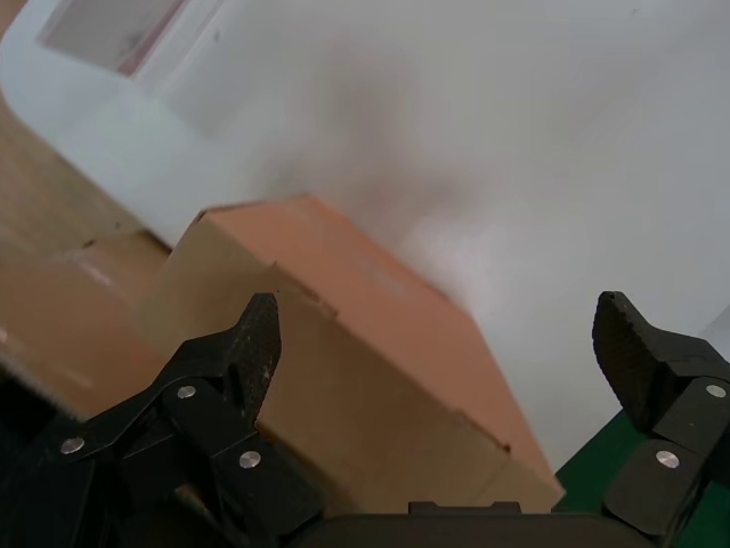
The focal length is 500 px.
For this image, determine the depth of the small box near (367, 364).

Approx. 190 mm.

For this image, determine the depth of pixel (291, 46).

Approx. 382 mm.

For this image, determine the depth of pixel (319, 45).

Approx. 382 mm.

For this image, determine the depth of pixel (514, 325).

Approx. 439 mm.

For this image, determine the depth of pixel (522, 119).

Approx. 397 mm.

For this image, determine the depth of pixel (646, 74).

Approx. 386 mm.

